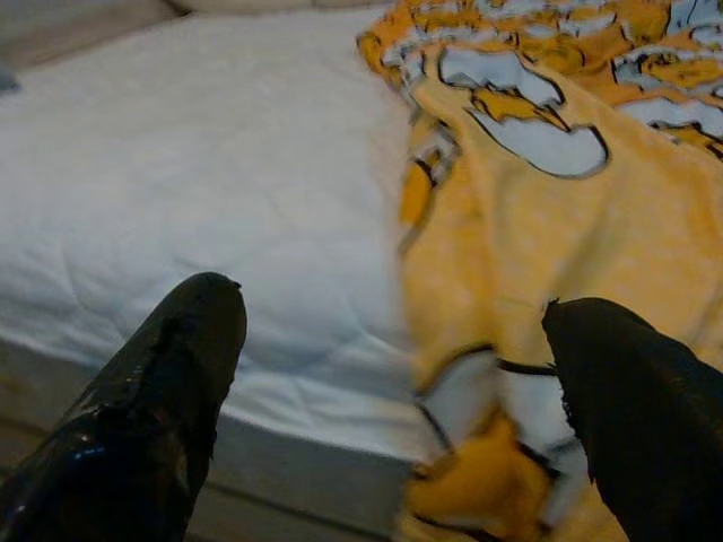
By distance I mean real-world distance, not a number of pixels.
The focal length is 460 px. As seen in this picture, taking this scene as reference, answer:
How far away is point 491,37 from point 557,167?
1.835ft

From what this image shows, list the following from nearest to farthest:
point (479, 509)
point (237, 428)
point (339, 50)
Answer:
point (479, 509)
point (237, 428)
point (339, 50)

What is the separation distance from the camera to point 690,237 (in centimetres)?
28.9

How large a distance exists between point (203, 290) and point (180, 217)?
382mm

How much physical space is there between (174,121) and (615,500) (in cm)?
69.7

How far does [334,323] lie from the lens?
34.2 centimetres

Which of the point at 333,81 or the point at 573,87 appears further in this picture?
the point at 333,81

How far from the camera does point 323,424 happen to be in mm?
350

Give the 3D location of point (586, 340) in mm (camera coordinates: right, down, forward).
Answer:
(43, 14, 88)

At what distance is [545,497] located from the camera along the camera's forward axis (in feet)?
0.822

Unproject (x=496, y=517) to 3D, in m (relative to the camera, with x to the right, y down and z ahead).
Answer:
(0.078, 0.144, 0.265)

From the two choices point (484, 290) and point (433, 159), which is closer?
point (484, 290)

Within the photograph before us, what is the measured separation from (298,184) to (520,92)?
0.254m

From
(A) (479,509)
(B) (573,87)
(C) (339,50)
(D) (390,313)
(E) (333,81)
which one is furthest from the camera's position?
(C) (339,50)

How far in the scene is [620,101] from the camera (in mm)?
515

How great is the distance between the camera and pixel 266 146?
0.543m

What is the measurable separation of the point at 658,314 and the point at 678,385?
228 mm

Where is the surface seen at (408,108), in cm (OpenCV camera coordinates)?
(6.1, -20.3, 59.1)

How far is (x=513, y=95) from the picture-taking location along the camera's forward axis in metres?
0.482

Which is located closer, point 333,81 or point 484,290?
point 484,290

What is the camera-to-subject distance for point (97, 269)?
420 mm

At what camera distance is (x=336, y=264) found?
14.19 inches

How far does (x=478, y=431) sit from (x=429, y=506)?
0.215 ft
